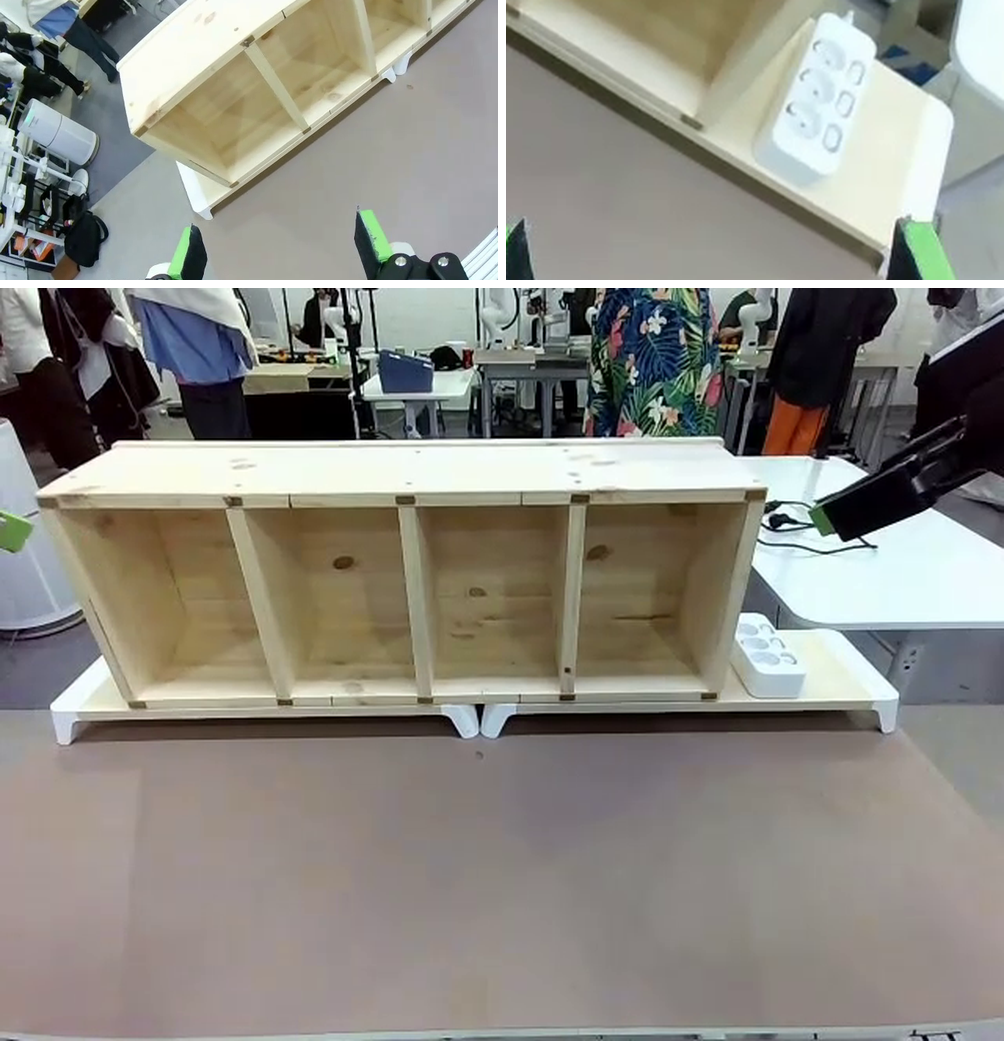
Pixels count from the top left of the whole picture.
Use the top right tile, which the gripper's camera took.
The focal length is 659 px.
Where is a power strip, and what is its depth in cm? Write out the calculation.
Position in the image: (826, 106)
Edge pixels: (787, 85), (854, 119)
Apparent size = √((854 - 787)² + (119 - 85)²) = 75 px
True size ≈ 7.2 cm
Depth = focal length × true size / apparent size = 659 × 7.2 / 75 = 63.3 cm
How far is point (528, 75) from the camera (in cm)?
61.1
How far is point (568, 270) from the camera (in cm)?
53.8
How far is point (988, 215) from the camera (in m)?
1.940
